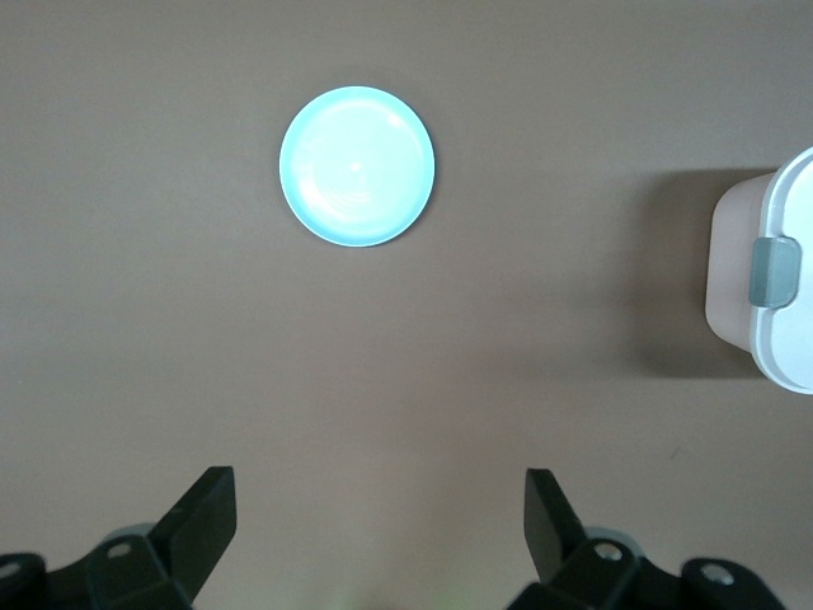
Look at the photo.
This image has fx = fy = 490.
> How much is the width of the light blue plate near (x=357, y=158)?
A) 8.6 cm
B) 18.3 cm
B) 18.3 cm
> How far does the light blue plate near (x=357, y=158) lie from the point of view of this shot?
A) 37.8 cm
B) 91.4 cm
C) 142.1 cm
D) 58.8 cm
D) 58.8 cm
